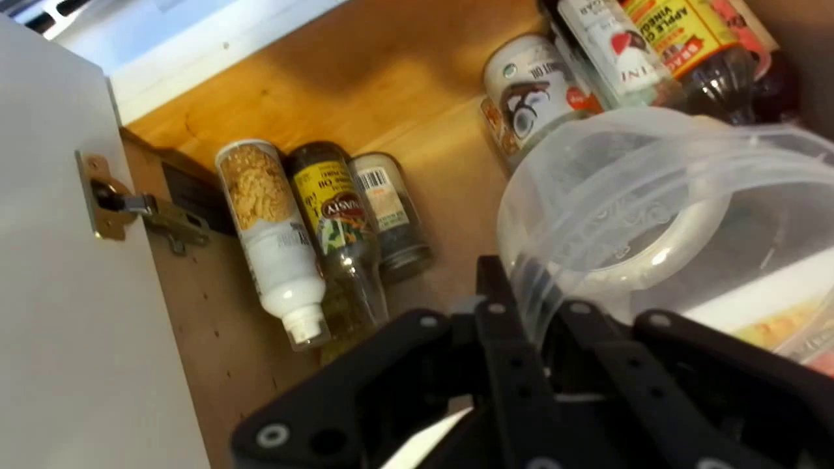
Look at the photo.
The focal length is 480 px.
1. length the bottle located at x=279, y=251 please
Use a full sentence.
The overall length of the bottle located at x=279, y=251 works out to 19.5 cm.
2. Is the breadth of the bottle located at x=279, y=251 smaller than 3 cm? Write 1 for yes and 0 for no.
0
